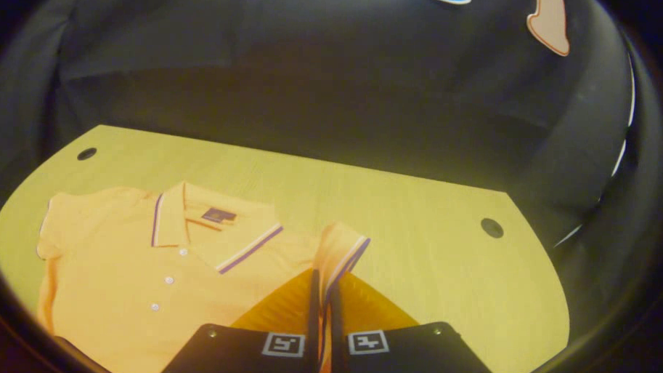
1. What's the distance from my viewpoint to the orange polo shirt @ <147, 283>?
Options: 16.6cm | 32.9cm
16.6cm
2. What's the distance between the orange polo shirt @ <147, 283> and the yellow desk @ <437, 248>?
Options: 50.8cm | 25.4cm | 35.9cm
35.9cm
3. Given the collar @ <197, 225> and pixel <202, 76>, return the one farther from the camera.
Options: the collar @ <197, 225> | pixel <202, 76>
pixel <202, 76>
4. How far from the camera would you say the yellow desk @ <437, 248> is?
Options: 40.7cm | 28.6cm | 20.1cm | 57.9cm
28.6cm
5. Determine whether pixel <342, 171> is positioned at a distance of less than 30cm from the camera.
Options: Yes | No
No
